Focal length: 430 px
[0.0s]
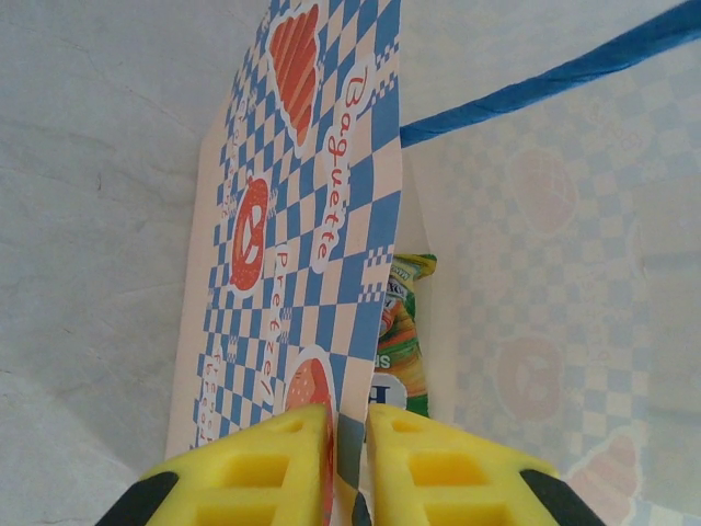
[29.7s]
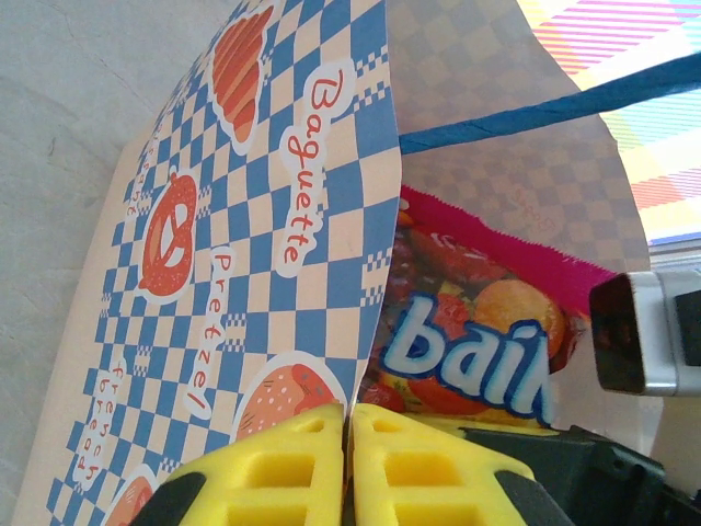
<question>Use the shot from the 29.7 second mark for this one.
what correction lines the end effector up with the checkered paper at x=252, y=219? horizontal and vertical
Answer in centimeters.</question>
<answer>left 3.0, then up 2.5</answer>
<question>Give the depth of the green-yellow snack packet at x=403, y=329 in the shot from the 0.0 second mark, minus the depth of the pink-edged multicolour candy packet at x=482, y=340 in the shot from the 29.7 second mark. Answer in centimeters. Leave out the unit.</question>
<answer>16.7</answer>
